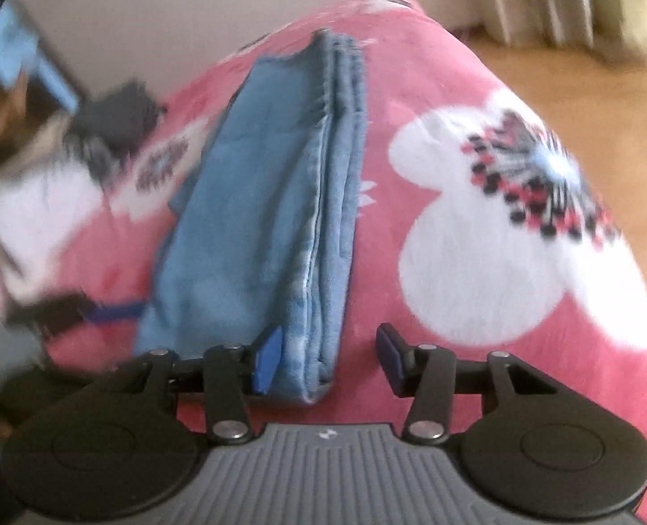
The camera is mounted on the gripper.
Which of the two, the spot at x=109, y=172 or the spot at x=258, y=244, is further from the camera? Answer in a sentence. Between the spot at x=109, y=172 and the spot at x=258, y=244, the greater distance from the camera belongs to the spot at x=109, y=172.
Which is closer: the spot at x=69, y=175, the spot at x=351, y=239? Answer in a sentence. Looking at the spot at x=69, y=175 and the spot at x=351, y=239, what sits nearer the lens is the spot at x=351, y=239.
Now find how far the spot at x=457, y=315 is from the spot at x=351, y=239. Answer in a sentence. The spot at x=351, y=239 and the spot at x=457, y=315 are 8cm apart.
